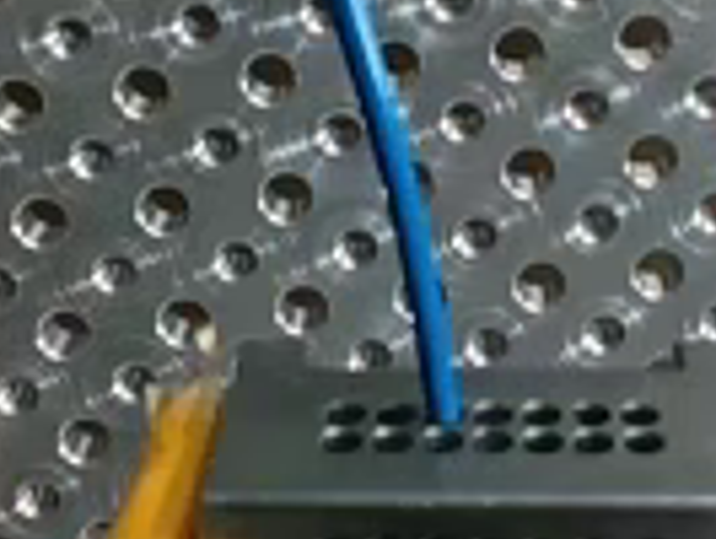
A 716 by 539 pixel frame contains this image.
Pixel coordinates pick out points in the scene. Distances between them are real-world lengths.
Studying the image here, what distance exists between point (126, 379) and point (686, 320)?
9.6cm

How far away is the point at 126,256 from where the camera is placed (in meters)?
0.27

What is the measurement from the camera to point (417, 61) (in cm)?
25.9

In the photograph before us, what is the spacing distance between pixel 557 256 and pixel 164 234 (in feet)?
0.21

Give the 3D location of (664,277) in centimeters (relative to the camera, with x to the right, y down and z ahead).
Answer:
(5.2, 0.1, 27.3)

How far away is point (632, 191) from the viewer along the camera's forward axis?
26.3 cm

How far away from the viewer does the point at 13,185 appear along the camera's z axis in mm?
265

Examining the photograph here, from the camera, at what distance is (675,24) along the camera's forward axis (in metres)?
0.25

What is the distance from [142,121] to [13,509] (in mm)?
75

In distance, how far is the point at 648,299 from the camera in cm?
27.0

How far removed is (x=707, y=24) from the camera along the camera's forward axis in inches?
9.92

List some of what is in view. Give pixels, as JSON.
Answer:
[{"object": "small grey rectangular connector", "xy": [492, 460]}, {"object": "thin blue cable", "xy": [363, 67]}]

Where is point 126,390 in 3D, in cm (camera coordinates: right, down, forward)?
(-3.9, 2.1, 28.0)

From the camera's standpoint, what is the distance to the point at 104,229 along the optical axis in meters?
0.27
